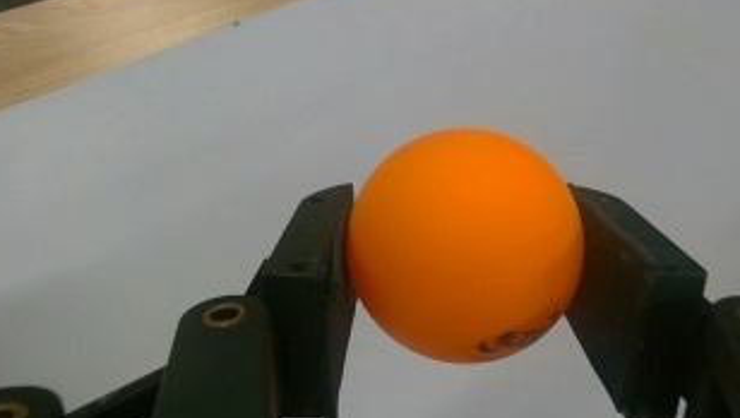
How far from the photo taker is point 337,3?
1.184 feet

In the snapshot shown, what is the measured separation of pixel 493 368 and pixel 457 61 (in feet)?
0.661

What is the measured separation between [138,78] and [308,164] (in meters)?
0.114

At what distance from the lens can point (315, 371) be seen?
0.256ft

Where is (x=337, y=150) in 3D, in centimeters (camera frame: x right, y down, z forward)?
(-1.8, -3.3, 29.5)

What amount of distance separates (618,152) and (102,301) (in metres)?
0.293

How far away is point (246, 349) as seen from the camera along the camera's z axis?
0.065 metres

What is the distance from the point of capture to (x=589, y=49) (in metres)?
0.363

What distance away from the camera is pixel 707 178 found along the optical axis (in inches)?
12.18

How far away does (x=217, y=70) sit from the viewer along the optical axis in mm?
319

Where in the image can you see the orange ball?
(464, 243)

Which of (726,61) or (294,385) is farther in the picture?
(726,61)

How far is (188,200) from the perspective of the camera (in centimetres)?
27.1

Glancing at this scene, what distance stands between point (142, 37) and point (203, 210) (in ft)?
0.529

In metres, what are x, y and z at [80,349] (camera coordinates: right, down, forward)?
(-0.123, 0.060, 0.229)

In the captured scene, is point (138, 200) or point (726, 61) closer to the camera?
point (138, 200)

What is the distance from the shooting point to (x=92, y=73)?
13.34 inches

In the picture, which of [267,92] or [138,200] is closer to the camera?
[138,200]
